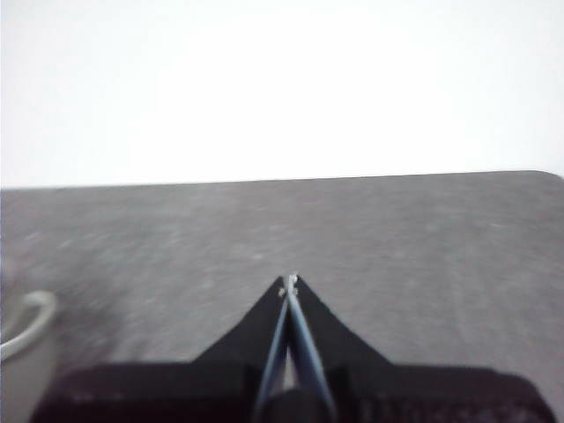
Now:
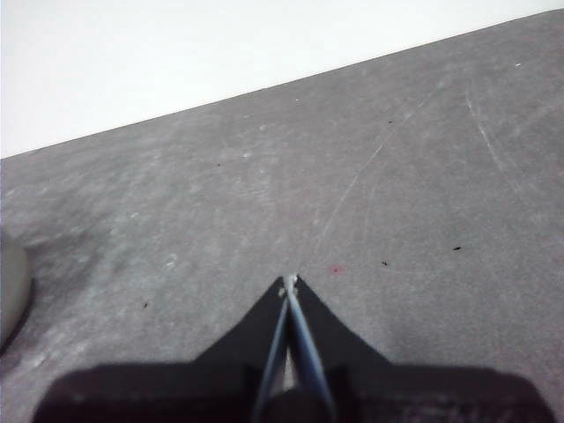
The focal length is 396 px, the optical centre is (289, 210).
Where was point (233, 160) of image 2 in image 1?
[245, 259]
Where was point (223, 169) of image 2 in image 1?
[235, 267]
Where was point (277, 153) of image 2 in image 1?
[284, 262]
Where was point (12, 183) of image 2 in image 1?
[34, 225]
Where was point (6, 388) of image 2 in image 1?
out of view
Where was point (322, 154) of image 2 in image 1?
[323, 276]
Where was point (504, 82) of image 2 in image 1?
[481, 242]
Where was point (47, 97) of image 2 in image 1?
[80, 146]
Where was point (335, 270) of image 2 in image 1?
hidden
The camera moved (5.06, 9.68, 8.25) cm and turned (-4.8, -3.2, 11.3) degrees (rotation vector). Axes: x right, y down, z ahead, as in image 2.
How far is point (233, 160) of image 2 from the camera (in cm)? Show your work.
Same point in image 1: (245, 259)
Lens distortion: small
Corrected for the turn = (245, 259) rotated by (4.8, 3.2, -11.3) degrees = (274, 231)
Parallax in y = 231 − 160 = 71 px
Pixels from centre = 231 − 210 = 21 px
Depth = (focal length × move down − pixels from centre × move ahead) / parallax = (396 × 9.68 − 21 × 8.25) / 71 = (3833.28 − 173.25) / 71 = 3660.03 / 71 = 51.5 cm
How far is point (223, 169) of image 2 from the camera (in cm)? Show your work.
Same point in image 1: (235, 267)
Lens distortion: small
Corrected for the turn = (235, 267) rotated by (4.8, 3.2, -11.3) degrees = (266, 241)
Parallax in y = 241 − 169 = 72 px
Pixels from centre = 241 − 210 = 31 px
Depth = (focal length × move down − pixels from centre × move ahead) / parallax = (396 × 9.68 − 31 × 8.25) / 72 = (3833.28 − 255.75) / 72 = 3577.53 / 72 = 49.7 cm
